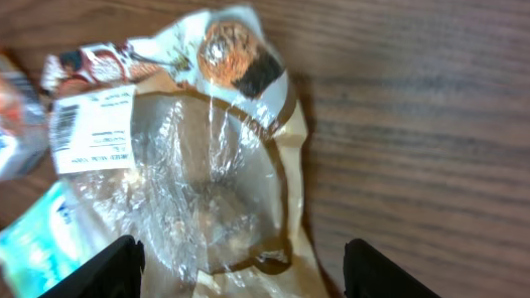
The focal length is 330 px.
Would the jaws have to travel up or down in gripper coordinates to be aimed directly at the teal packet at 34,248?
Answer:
Down
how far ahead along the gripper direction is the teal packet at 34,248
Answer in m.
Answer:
About 0.067 m
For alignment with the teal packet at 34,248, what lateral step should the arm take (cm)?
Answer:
Left 12.2 cm
